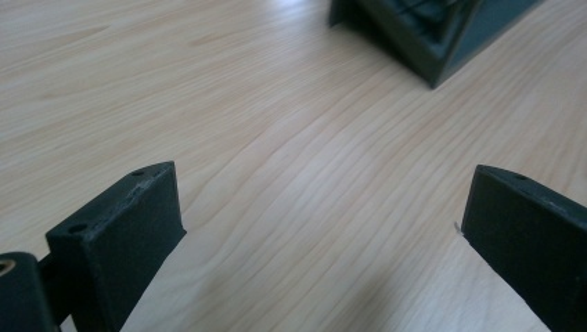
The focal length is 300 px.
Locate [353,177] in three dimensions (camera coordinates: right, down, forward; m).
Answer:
(0.030, 0.006, 0.149)

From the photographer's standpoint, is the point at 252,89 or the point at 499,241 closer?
the point at 499,241

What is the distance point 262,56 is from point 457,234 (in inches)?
6.19

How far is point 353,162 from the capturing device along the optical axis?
154mm

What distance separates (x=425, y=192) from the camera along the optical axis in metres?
0.146

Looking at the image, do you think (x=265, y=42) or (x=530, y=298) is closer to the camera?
(x=530, y=298)

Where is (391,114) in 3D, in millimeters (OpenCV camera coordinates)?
(57, -31, 177)

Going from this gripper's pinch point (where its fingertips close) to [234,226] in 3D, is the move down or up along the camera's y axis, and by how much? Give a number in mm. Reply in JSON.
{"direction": "down", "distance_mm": 18}

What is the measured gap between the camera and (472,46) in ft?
0.667

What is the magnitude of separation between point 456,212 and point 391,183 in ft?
0.106

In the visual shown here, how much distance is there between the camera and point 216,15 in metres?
0.230

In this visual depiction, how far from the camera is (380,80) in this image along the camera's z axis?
0.641 feet

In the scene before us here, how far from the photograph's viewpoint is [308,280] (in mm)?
118

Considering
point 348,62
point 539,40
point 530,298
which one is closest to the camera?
point 530,298

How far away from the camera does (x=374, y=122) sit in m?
0.172

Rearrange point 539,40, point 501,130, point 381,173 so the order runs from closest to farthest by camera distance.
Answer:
point 381,173
point 501,130
point 539,40

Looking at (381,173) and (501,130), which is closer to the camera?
(381,173)

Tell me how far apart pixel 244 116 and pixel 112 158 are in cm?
6.9

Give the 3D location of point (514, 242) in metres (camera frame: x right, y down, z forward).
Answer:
(0.055, 0.019, 0.074)

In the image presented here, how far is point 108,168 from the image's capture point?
0.142m

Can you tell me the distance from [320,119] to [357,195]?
52mm

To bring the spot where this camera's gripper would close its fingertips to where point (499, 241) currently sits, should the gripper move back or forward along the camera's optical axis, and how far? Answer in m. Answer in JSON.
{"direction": "back", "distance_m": 0.035}

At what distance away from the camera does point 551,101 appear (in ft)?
0.641

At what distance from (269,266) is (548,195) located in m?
0.092

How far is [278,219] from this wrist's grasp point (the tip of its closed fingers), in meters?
0.029

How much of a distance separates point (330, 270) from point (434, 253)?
4.6 centimetres

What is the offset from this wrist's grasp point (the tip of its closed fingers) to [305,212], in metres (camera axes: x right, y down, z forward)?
(-0.004, 0.013, 0.022)
